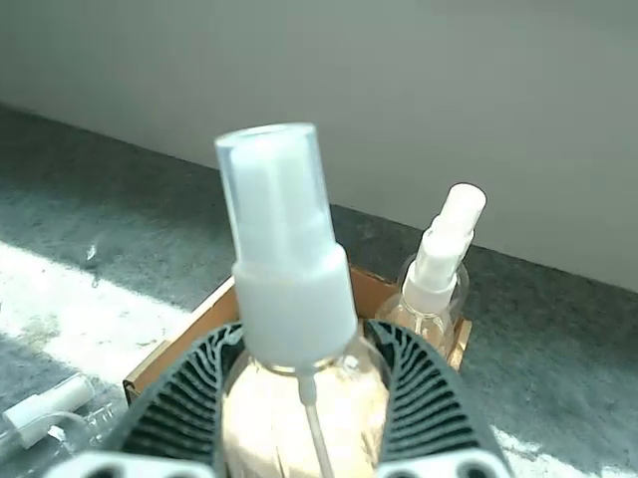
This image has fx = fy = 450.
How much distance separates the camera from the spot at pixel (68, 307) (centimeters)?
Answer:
Around 31.9 centimeters.
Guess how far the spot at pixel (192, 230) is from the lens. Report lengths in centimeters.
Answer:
The depth is 40.1 centimeters.
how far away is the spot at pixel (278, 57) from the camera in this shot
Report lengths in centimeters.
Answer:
It's roughly 39.2 centimeters from the lens.
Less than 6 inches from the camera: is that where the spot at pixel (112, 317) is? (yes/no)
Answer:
No.
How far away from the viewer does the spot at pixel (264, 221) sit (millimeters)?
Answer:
It's 79 millimeters away.
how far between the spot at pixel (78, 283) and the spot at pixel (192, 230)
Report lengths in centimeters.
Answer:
Straight line: 10.0 centimeters.
